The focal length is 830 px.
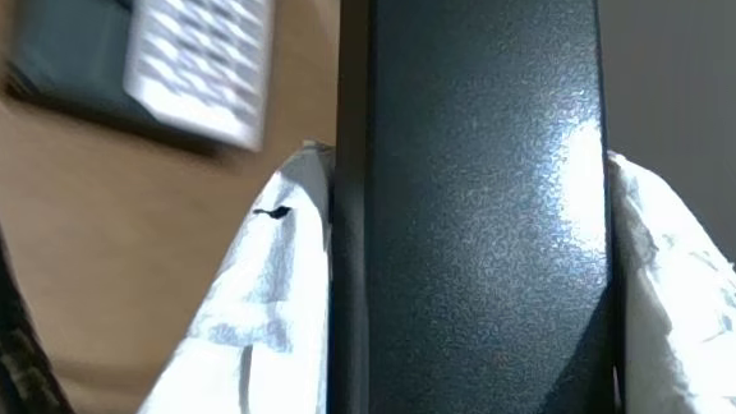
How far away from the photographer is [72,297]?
446 mm

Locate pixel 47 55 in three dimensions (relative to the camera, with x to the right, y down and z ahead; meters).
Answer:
(-0.166, -0.079, 0.436)

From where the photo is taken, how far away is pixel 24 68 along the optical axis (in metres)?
0.427

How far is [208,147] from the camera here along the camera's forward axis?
1.732ft

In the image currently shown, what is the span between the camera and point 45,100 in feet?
1.459

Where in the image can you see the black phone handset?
(464, 129)

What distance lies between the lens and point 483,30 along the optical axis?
4.15 inches

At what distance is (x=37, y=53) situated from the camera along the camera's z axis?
1.421 feet

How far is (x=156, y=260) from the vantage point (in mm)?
488

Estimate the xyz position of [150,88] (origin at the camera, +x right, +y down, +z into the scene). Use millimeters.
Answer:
(-123, -67, 476)

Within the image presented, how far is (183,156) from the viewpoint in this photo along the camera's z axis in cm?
51.4
